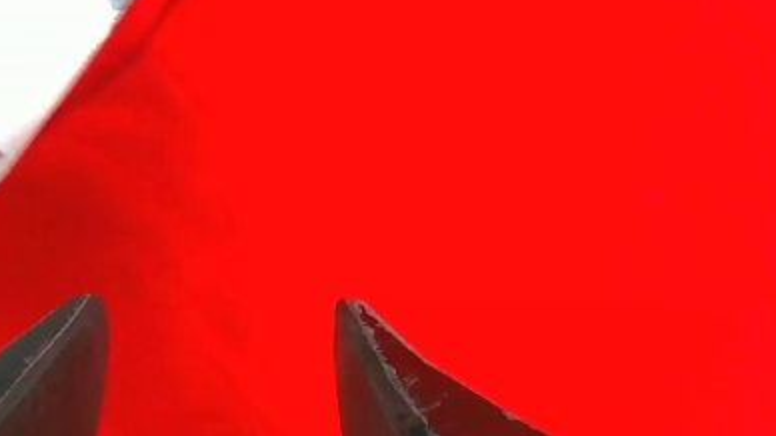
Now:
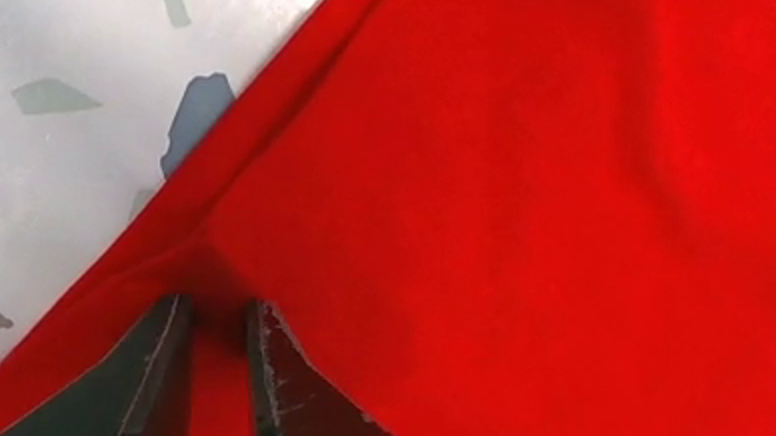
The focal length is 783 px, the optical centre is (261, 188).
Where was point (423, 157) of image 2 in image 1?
[283, 5]
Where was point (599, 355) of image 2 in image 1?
[421, 146]
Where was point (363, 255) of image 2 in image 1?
[252, 80]
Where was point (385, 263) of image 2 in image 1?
[268, 85]
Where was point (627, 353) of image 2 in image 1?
[439, 144]
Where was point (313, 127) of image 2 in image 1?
out of view
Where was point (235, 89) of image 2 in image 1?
out of view
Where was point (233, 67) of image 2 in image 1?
out of view
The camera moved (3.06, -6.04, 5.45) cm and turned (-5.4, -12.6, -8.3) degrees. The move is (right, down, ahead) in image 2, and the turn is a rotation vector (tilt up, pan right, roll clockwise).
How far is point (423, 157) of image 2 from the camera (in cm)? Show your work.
Match in image 1: (283, 5)
Lens distortion: small
Without the rotation = (283, 5) rotated by (5.4, 12.6, 8.3) degrees = (496, -64)
Parallax in y = -64 - 157 = -221 px
Pixels from centre = -64 - 188 = -252 px
Depth = (focal length * move down - pixels from centre * move ahead) / parallax = (783 * (-6.04) - (-252) * 5.45) / (-221) = (-4729.32 - (-1373.4)) / (-221) = -3355.92 / (-221) = 15.2 cm
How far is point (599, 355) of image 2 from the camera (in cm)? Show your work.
Match in image 1: (421, 146)
Lens distortion: small
Without the rotation = (421, 146) rotated by (5.4, 12.6, 8.3) degrees = (624, 104)
Parallax in y = 104 - 355 = -251 px
Pixels from centre = 104 - 188 = -84 px
Depth = (focal length * move down - pixels from centre * move ahead) / parallax = (783 * (-6.04) - (-84) * 5.45) / (-251) = (-4729.32 - (-457.8)) / (-251) = -4271.52 / (-251) = 17.0 cm
